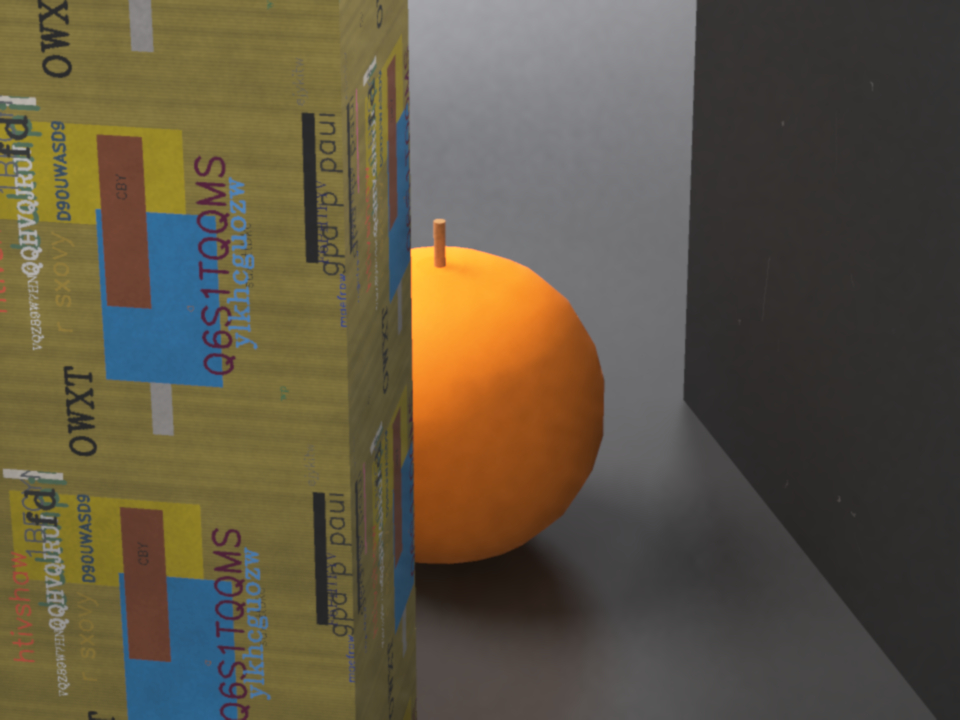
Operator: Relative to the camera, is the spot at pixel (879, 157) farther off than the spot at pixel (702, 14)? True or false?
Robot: false
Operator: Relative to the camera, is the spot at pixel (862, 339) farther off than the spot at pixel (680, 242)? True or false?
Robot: false
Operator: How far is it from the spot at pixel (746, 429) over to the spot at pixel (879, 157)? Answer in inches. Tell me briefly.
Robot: ~4.3 inches
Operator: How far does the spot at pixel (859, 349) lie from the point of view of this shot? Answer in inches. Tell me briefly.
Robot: Looks like 22.7 inches.
